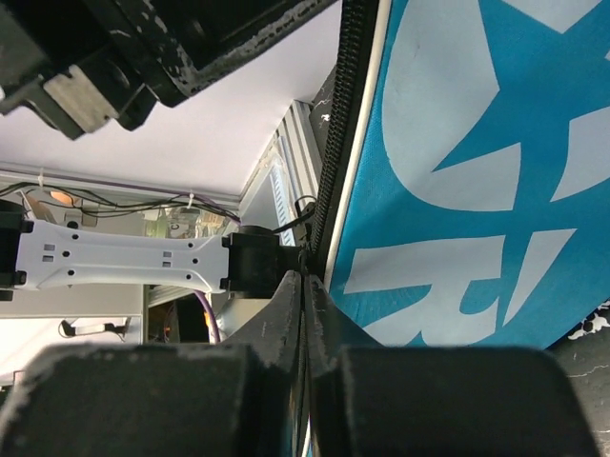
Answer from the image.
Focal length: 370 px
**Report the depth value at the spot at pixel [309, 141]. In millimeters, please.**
Estimated at 603 mm.

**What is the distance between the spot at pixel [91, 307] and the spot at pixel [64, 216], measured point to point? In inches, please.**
That's roughly 62.6 in.

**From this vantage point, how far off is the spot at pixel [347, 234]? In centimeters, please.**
It's roughly 13.2 cm from the lens.

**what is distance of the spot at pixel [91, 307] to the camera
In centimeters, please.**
205.9 cm.

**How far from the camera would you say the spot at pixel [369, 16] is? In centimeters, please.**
Close to 9.1 cm.

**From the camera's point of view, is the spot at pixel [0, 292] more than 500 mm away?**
nope

